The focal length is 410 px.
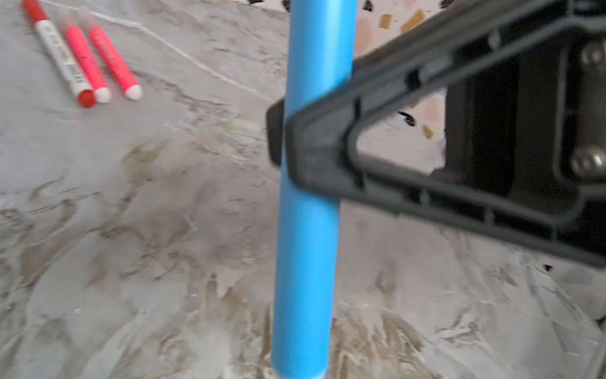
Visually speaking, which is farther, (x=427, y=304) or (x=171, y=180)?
(x=427, y=304)

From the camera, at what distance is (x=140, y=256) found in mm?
294

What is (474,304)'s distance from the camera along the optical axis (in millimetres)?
465

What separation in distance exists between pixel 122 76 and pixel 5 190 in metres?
0.17

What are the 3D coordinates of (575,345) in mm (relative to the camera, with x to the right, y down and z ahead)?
(333, 179, 513)

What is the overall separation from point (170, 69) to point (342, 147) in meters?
0.43

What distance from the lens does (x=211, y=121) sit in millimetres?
447

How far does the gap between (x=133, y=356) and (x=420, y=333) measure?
259mm

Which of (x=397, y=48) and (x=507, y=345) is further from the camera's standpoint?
(x=507, y=345)

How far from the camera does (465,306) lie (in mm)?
453

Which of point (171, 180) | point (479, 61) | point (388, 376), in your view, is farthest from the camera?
point (171, 180)

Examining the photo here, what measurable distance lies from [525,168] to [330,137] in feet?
0.17

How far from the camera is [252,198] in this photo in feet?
1.30

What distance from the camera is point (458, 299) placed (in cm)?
45.6

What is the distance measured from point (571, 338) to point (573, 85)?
1.765 ft

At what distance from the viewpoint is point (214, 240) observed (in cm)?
33.9

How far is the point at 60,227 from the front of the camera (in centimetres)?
27.9

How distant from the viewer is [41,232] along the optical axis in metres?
0.27

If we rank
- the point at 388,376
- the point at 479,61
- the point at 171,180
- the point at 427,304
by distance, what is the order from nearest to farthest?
the point at 479,61 → the point at 388,376 → the point at 171,180 → the point at 427,304

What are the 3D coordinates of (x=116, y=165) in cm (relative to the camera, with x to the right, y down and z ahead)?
(-15.6, -1.8, 33.9)

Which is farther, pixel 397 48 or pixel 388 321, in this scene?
pixel 388 321

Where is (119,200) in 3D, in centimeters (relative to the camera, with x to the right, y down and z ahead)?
(-14.4, 0.8, 31.8)

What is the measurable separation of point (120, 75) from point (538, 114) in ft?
1.29
